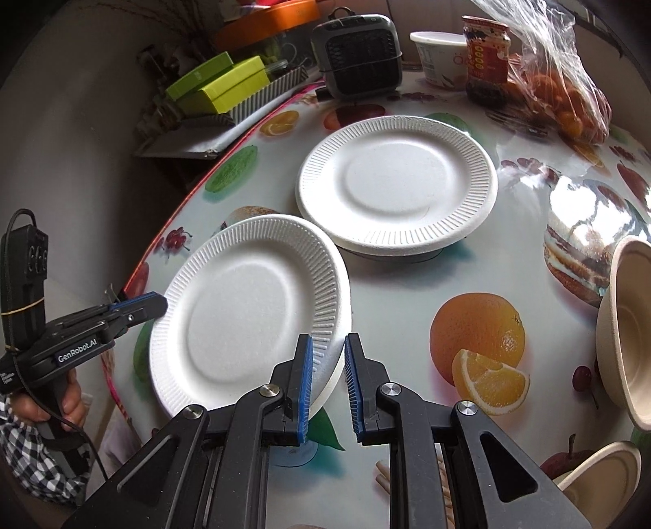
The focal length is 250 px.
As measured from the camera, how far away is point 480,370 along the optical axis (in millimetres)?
120

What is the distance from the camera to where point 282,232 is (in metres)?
0.179

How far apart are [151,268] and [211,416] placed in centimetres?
27.5

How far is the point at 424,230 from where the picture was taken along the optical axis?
6.38 inches

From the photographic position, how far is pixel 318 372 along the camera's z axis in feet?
0.400

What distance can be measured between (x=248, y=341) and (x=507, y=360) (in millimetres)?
167

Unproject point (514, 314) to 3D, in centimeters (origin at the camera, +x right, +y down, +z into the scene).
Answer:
(12.2, 2.4, 12.6)

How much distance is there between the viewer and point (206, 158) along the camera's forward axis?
399 mm

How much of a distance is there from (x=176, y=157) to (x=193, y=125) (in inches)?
4.39

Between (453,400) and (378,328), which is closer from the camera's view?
(453,400)

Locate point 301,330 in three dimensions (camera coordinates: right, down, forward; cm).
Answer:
(-1.4, 3.2, 14.9)

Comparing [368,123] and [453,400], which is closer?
[453,400]

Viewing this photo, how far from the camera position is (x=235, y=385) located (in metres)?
0.146

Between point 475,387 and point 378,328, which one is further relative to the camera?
point 378,328

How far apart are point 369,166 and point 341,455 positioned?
0.230 m

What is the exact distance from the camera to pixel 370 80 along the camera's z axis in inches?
10.58

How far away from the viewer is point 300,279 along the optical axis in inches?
6.49

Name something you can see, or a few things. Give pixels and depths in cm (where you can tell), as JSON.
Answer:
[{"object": "grey heater", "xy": [360, 53]}, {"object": "white paper plate", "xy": [243, 309], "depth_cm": 17.2}, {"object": "white tub", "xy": [438, 56]}, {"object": "jar", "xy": [486, 56]}]
